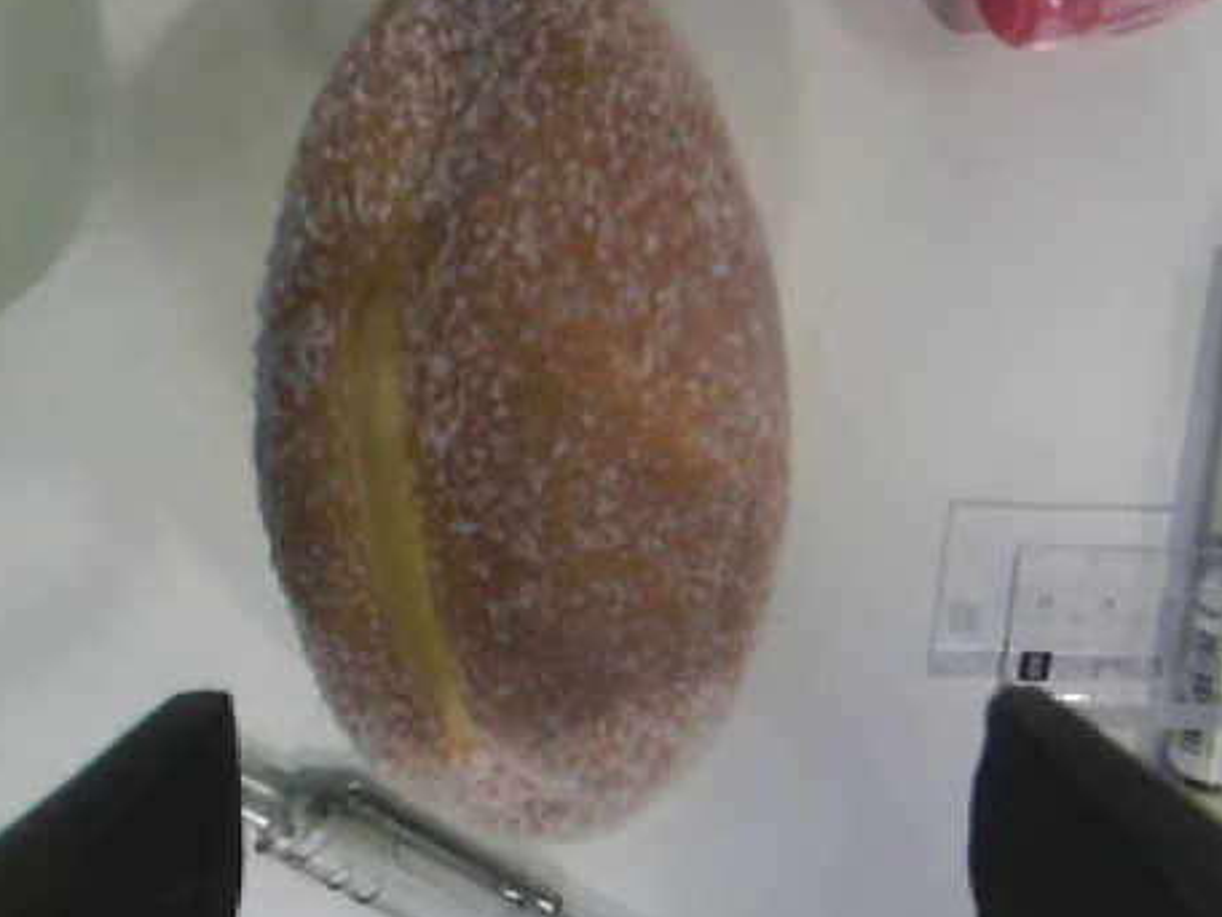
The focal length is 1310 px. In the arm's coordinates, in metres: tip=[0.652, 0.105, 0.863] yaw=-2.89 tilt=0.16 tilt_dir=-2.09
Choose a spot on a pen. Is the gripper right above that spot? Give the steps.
Pen: pixel (330, 827)
Going straight down, the gripper lands at: (587, 692)
Offset right in the image ~ -0.032 m
Offset up in the image ~ -0.044 m
Image right, in the arm's axes = (cos(yaw), sin(yaw)) = (cos(-2.89), sin(-2.89)) = (-0.969, -0.249)
Image up, in the arm's axes = (-sin(yaw), cos(yaw)) = (0.249, -0.969)
Move = offset right * image right + offset up * image up = -0.032 * (-0.969, -0.249) + (-0.044) * (0.249, -0.969) = (0.020, 0.051) m
New position = tip + move = (0.652, 0.105) + (0.020, 0.051) = (0.672, 0.156) m
Length of the move = sqrt(0.020**2 + 0.051**2) = 0.055 m
Lined up (within 0.02 m)? 0.055 >= 0.02, so no
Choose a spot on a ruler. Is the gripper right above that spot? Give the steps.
Ruler: pixel (1062, 599)
Going straight down, the gripper lands at: (587, 692)
Offset right in the image ~ 0.082 m
Offset up in the image ~ -0.015 m (measured in the arm's xy plane; from this camera angle, the point appears above the landing spot)
Image right, in the arm's axes = (cos(yaw), sin(yaw)) = (cos(-2.89), sin(-2.89)) = (-0.969, -0.249)
Image up, in the arm's axes = (-sin(yaw), cos(yaw)) = (0.249, -0.969)
Move = offset right * image right + offset up * image up = 0.082 * (-0.969, -0.249) + (-0.015) * (0.249, -0.969) = (-0.083, -0.006) m
New position = tip + move = (0.652, 0.105) + (-0.083, -0.006) = (0.569, 0.099) m
Length of the move = sqrt((-0.083)**2 + (-0.006)**2) = 0.083 m
Lined up (within 0.02 m)? 0.083 >= 0.02, so no
